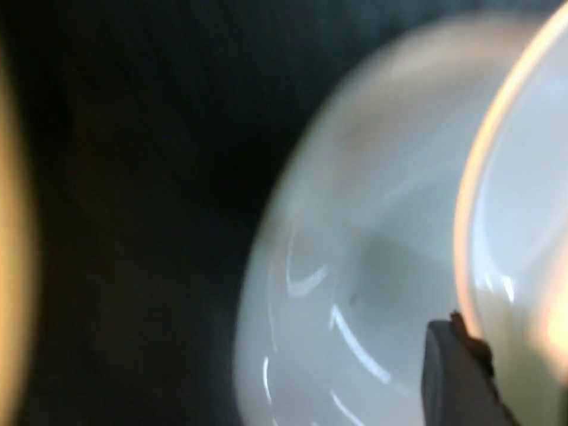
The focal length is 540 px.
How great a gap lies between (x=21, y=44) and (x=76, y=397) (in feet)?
0.365

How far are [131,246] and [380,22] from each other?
95 millimetres

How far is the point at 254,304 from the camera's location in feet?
0.539

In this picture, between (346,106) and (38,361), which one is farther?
(38,361)

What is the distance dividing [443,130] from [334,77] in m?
0.033

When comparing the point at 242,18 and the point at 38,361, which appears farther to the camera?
the point at 38,361

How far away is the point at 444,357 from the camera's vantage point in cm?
9.3

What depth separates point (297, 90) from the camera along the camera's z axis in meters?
0.146

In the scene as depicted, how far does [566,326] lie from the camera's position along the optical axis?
0.098m

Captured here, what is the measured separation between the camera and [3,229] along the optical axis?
16.1 cm

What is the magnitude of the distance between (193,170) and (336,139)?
0.138 ft

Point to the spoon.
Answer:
(546, 207)

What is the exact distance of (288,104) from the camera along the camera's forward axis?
0.147m

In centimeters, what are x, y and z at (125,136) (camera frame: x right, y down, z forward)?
(-4.4, -2.1, 15.4)

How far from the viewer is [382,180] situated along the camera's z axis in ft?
0.492

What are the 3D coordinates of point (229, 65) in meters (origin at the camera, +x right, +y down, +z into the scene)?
(-0.015, -0.039, 0.146)

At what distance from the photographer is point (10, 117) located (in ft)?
0.507

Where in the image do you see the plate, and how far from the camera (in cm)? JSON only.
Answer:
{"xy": [328, 284], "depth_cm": 16.0}
